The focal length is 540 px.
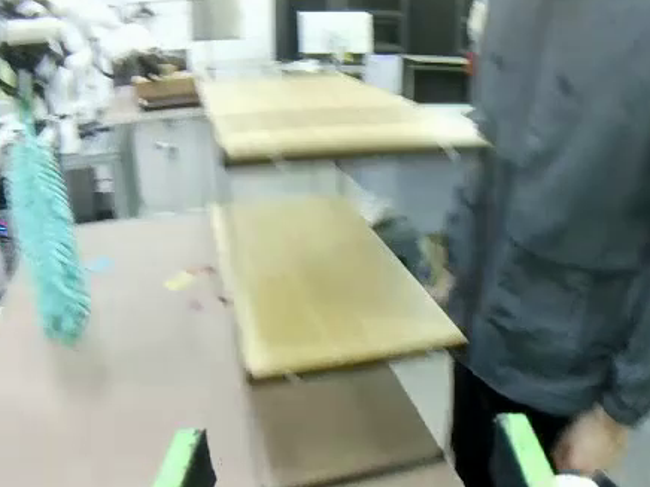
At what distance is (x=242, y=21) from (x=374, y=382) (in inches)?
244.18

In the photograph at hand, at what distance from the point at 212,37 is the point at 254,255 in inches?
238.06

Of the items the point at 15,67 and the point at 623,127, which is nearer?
the point at 623,127

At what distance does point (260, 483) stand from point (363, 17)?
5.453 meters

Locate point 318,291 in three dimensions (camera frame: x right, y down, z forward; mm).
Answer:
(-7, 49, 556)

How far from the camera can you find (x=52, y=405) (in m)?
0.606

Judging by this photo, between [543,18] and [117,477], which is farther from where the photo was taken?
[543,18]

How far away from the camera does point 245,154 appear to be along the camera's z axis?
35.9 centimetres

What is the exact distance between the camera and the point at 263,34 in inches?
245.26

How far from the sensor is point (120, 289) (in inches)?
34.28

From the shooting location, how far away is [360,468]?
537 millimetres

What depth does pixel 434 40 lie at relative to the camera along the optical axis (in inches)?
278.47

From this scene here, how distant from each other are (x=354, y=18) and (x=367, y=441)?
5.339 meters

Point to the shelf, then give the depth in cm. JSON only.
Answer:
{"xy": [315, 267], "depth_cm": 60.2}

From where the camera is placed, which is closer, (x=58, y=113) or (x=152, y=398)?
(x=152, y=398)

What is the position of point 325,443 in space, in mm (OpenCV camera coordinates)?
(1, 223, 572)

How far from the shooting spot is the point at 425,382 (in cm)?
200.6

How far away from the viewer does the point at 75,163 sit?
7.115ft
